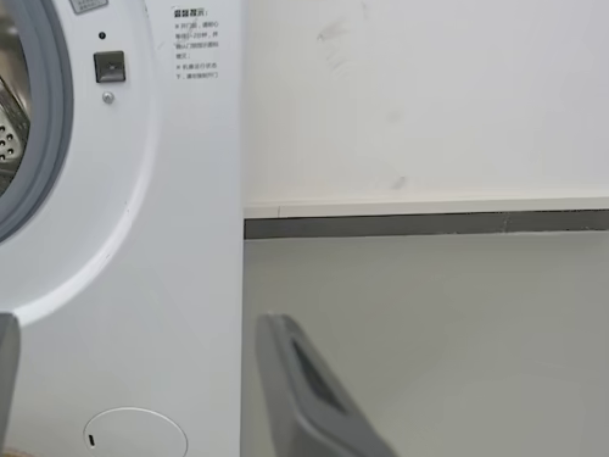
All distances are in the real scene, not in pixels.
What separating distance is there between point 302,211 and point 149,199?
0.685 meters

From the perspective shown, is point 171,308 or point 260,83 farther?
point 260,83

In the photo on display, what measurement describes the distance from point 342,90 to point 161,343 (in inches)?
25.07

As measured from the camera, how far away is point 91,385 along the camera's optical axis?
1.849 ft

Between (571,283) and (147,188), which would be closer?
(147,188)

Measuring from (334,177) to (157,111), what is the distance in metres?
0.703

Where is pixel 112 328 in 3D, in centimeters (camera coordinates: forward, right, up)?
(53.0, -17.3, -9.0)

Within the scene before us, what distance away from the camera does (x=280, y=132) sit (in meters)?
1.079

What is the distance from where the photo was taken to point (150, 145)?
0.460 m

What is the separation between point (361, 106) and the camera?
42.39 inches

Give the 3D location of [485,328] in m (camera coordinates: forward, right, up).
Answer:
(0.983, 0.257, -0.150)

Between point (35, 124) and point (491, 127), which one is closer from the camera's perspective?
point (35, 124)

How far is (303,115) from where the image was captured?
42.13 inches

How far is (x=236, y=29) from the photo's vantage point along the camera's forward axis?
1.386ft

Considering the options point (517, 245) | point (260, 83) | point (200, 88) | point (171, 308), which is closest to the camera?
point (200, 88)

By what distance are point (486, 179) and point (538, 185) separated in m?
0.092

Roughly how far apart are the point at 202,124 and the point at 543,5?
771mm

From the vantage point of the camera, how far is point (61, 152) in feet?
1.538

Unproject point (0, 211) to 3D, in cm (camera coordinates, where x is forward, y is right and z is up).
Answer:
(47.7, -25.7, 1.9)

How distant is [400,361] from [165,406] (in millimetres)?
418

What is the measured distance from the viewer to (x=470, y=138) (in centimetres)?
113.3

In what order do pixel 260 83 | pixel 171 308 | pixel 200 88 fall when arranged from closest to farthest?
pixel 200 88 → pixel 171 308 → pixel 260 83

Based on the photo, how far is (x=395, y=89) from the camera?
1072 mm
